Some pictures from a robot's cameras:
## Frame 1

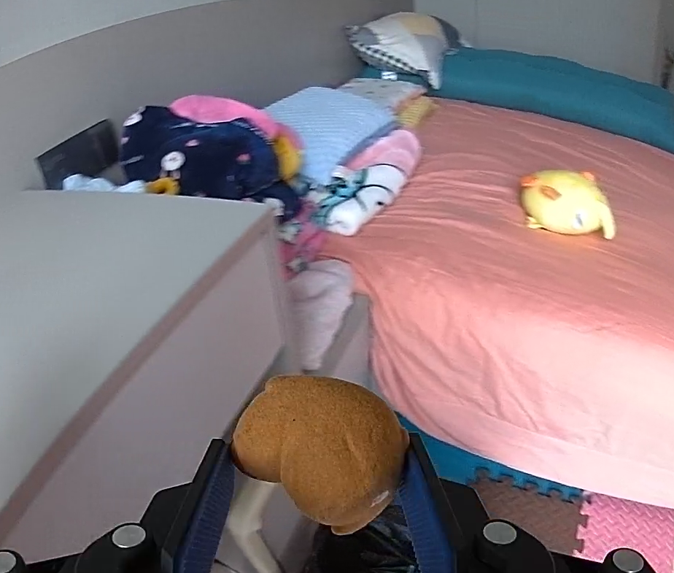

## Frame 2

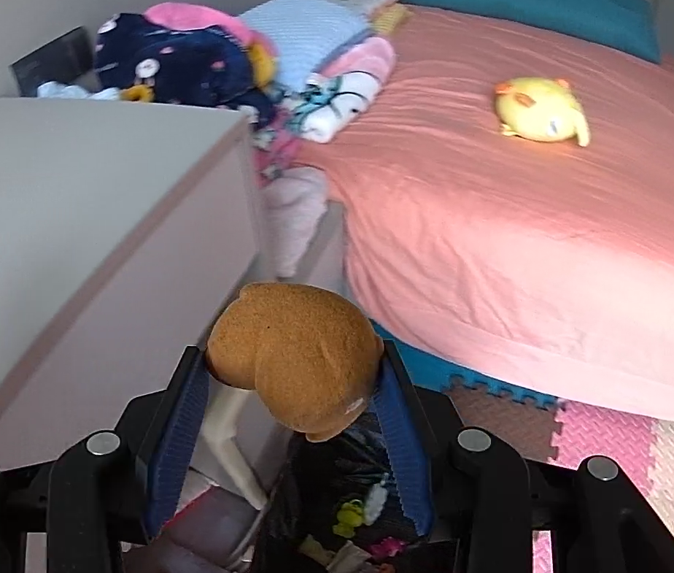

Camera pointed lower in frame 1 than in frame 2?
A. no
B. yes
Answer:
A
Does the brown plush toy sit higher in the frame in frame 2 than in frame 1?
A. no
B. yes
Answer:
B
